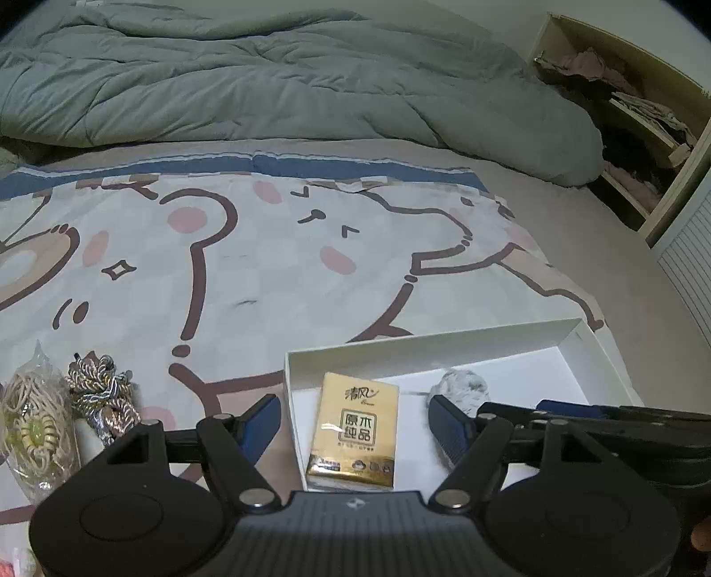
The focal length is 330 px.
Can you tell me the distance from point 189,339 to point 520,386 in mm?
297

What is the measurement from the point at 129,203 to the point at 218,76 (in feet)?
1.11

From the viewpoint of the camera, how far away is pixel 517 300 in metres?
0.37

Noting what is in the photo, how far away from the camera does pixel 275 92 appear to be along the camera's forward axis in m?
0.48

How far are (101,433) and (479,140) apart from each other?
84.1 centimetres

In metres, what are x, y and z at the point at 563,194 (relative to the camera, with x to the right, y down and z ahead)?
(0.590, -0.368, 0.750)

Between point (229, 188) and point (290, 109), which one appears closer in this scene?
point (229, 188)

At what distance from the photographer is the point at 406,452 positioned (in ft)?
0.74

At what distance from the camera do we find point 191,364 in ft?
0.74

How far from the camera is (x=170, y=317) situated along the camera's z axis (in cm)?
24.4

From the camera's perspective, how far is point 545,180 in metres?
0.77

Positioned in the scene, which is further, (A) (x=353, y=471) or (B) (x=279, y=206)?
(B) (x=279, y=206)

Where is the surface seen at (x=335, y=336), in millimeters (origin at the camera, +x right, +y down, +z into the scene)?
(-17, 10, 280)

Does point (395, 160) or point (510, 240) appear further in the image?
point (395, 160)

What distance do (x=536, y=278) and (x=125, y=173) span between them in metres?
0.57

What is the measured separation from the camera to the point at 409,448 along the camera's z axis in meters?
0.23

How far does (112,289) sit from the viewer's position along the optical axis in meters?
0.24
